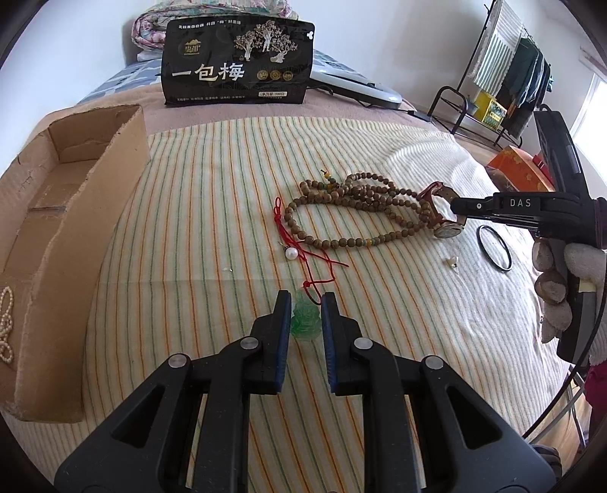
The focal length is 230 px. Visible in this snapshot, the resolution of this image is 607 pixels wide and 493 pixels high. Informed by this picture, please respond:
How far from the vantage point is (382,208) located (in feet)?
0.668

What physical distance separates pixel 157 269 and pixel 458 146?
0.551 m

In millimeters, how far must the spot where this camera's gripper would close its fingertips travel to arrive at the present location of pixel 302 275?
27

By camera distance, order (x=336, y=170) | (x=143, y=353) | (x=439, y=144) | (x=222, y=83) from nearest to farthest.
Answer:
1. (x=143, y=353)
2. (x=336, y=170)
3. (x=222, y=83)
4. (x=439, y=144)

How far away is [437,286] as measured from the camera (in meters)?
0.172

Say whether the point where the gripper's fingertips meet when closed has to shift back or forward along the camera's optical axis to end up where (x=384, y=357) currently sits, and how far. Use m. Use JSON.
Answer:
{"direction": "back", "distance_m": 0.062}

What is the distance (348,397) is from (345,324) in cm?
6.2

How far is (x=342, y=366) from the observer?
2.75 inches

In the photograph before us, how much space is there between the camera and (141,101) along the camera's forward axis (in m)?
0.291

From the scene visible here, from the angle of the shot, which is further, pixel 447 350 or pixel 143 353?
pixel 447 350

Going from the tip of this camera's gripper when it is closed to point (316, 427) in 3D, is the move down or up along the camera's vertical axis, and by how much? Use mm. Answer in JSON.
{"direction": "down", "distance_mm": 69}

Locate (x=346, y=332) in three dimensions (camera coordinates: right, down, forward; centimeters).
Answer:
(1.7, 3.7, 8.6)

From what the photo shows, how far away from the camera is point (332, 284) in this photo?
156 millimetres

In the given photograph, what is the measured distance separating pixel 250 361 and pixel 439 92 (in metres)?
2.166

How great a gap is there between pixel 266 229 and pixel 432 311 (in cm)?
14.3

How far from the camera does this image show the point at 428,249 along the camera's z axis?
7.70 inches

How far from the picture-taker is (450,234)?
201mm

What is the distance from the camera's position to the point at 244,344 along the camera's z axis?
7.5cm

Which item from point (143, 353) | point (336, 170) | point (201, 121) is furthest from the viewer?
point (201, 121)

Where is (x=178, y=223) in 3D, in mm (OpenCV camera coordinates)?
(-95, -12, 158)

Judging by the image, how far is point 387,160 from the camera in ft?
0.862

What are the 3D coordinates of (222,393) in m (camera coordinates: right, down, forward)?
(-0.023, 0.043, 0.052)

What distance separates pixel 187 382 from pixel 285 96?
39.0 centimetres

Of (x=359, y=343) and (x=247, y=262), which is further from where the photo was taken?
(x=247, y=262)

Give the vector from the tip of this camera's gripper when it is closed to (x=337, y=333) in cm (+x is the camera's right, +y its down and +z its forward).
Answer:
(1.3, 0.2, -4.5)

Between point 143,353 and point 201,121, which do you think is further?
point 201,121

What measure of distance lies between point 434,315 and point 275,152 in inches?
8.50
